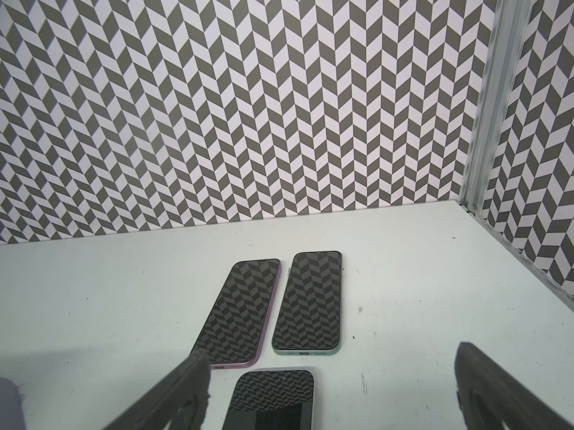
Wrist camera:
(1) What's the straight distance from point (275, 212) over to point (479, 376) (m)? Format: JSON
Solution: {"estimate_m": 0.454}
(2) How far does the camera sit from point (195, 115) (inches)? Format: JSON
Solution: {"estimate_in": 17.7}
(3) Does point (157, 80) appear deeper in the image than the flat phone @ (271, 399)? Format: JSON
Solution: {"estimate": true}
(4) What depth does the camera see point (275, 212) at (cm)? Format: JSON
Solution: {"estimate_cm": 50.9}
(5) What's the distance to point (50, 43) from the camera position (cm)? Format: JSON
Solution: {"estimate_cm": 42.8}
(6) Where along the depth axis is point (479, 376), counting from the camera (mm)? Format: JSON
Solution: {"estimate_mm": 64}
